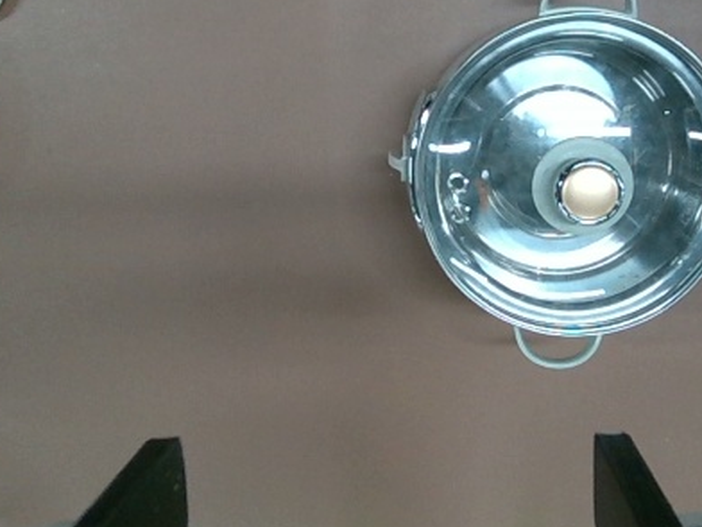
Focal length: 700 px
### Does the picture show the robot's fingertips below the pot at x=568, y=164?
yes

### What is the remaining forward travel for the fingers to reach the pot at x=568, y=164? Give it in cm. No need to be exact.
32 cm

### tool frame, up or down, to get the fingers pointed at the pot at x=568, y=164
up

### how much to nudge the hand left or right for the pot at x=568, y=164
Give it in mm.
right 105 mm

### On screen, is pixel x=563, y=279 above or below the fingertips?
above

